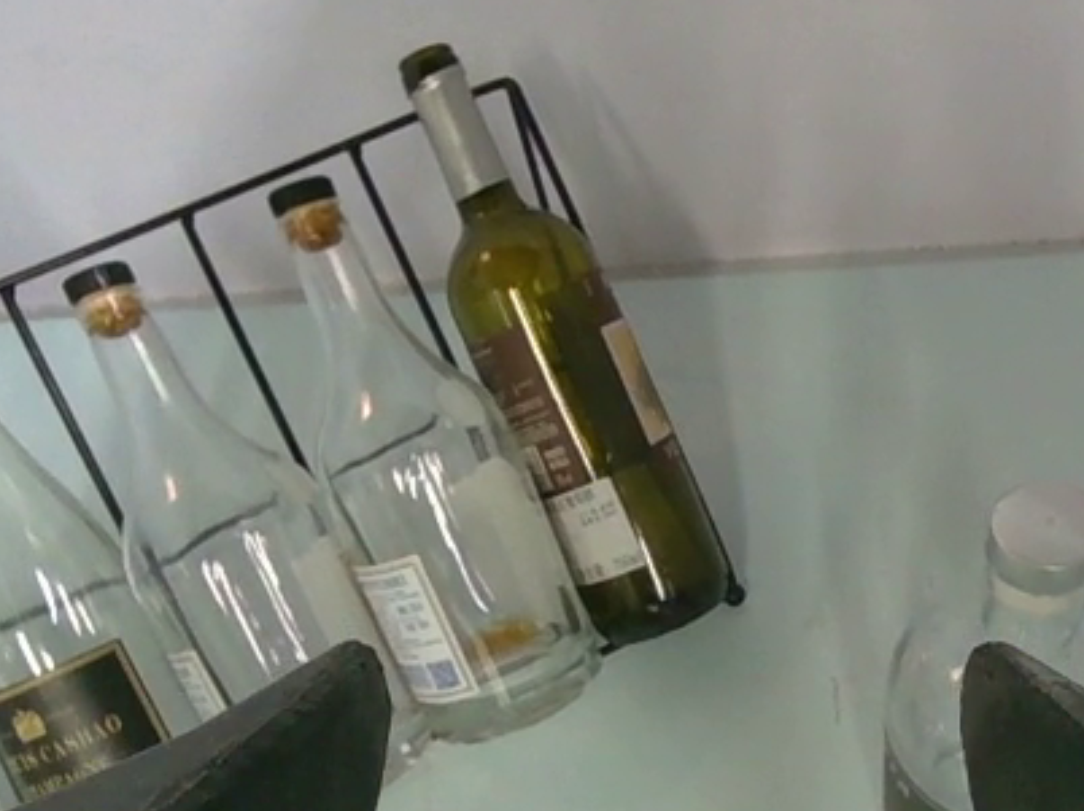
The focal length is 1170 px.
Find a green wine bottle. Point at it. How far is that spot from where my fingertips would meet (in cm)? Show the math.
Where the fingertips would meet: at (667, 664), depth ~ 14.9 cm
Green wine bottle: at (540, 321), depth ~ 53.0 cm
Forward = object depth - fingertip depth = 53.0 - 14.9 = 38.1 cm
Right of the fingertips ~ -6.0 cm
Down from the fingertips ~ -11.0 cm
Straight-line distance = sqrt(forward**2 + right**2 + down**2) = sqrt(38.1**2 + (-6.0)**2 + (-11.0)**2) = 40.1 cm
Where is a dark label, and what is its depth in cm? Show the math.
Position in the image: (71, 718)
Opposite edges: (0, 752), (143, 687)
Size in the image = sqrt((143 - 0)**2 + (752 - 687)**2) = 157 px
True size ~ 6.4 cm
Distance from the camera = focal length * true size / size in the image = 1170 * 6.4 / 157 = 47.7 cm
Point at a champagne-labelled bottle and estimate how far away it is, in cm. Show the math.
Position in the image: (467, 588)
Opposite edges: (299, 182), (523, 722)
Size in the image = sqrt((523 - 299)**2 + (722 - 182)**2) = 585 px
True size ~ 25.2 cm
Distance from the camera = focal length * true size / size in the image = 1170 * 25.2 / 585 = 50.4 cm
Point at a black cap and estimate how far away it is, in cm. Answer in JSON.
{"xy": [103, 278], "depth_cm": 48.6}
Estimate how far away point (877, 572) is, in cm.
61.4
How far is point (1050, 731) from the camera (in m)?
0.113
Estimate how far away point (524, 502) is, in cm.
52.7
